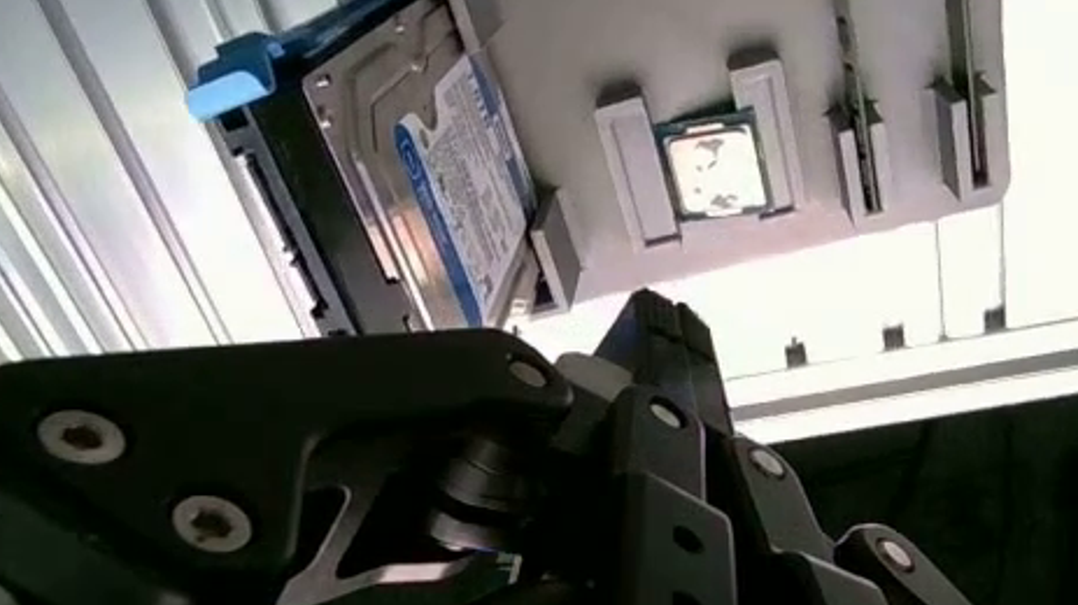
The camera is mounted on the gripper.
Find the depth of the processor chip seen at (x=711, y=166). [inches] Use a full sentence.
The camera sees the processor chip seen at (x=711, y=166) at a depth of 12.8 inches.

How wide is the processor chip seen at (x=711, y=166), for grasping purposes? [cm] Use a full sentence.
The processor chip seen at (x=711, y=166) measures 3.4 centimetres across.

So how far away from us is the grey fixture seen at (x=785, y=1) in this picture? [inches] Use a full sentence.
Relative to the camera, the grey fixture seen at (x=785, y=1) sits at a depth of 11.9 inches.

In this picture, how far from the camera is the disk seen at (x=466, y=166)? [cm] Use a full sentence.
The camera is separated from the disk seen at (x=466, y=166) by 26.7 centimetres.

